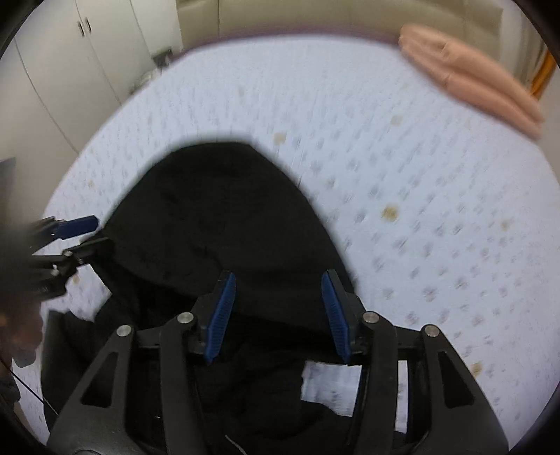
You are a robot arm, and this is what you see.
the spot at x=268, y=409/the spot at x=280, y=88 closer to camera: spot at x=268, y=409
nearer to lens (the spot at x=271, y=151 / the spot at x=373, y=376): spot at x=373, y=376
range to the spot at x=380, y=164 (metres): 0.277
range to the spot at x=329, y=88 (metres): 0.416
